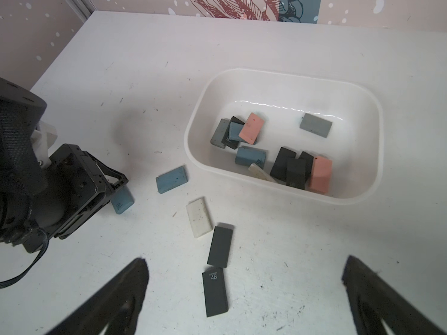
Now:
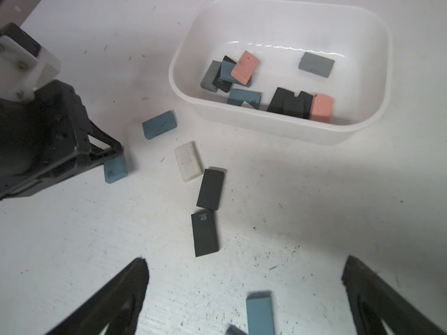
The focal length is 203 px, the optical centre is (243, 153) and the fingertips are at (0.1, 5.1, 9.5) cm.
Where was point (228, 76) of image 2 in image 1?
[236, 136]
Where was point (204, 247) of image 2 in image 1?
[214, 307]
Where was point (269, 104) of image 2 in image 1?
[274, 163]
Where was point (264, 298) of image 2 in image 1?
out of view
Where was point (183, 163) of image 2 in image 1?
[194, 219]
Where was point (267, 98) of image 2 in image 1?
[272, 156]
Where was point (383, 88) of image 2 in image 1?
[377, 159]
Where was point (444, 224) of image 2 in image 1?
[437, 285]
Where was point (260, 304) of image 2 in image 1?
out of view
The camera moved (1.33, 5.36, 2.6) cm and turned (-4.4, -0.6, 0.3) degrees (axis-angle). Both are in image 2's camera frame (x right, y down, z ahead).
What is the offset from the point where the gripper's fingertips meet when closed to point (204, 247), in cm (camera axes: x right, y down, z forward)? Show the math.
Same point in image 1: (214, 307)
Lens distortion: small, but non-square pixels can throw off triangulation
Depth by eye ≈ 22.5 cm
Right of the camera ≈ -4.4 cm
Down from the camera ≈ 9.8 cm
From the fingertips = (right, down, depth) - fingertips = (-4.4, 9.8, 22.5) - (0.1, 5.1, 9.5) = (-4.5, 4.7, 13.0) cm
Between the fingers? no
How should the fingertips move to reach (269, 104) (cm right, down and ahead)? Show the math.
Same point in image 1: (274, 163)
Lens distortion: small, but non-square pixels can throw off triangulation
Depth by eye ≈ 27.7 cm
Right of the camera ≈ 3.5 cm
Down from the camera ≈ -6.2 cm
From the fingertips = (right, down, depth) - fingertips = (3.5, -6.2, 27.7) - (0.1, 5.1, 9.5) = (3.4, -11.3, 18.2) cm
Between the fingers? no
